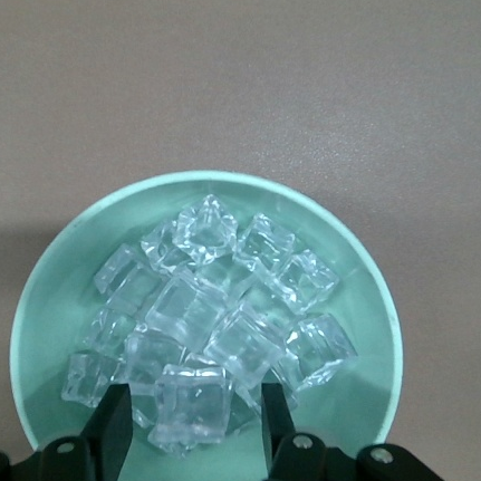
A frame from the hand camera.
Operator: Can I get the width of the ice cube at 263,247 in cm?
Robot: Approx. 1.9 centimeters.
Operator: Depth estimate for the ice cube at 263,247, please. Measure in cm.
Robot: Approx. 16.5 centimeters.
Operator: Checking: how far is the ice cube at 263,247 from the green bowl at 350,411 in cm?
Robot: Approx. 6.9 centimeters.
Operator: Give the depth of the green bowl relative to the camera. Measure in cm.
Robot: Approx. 16.0 centimeters.
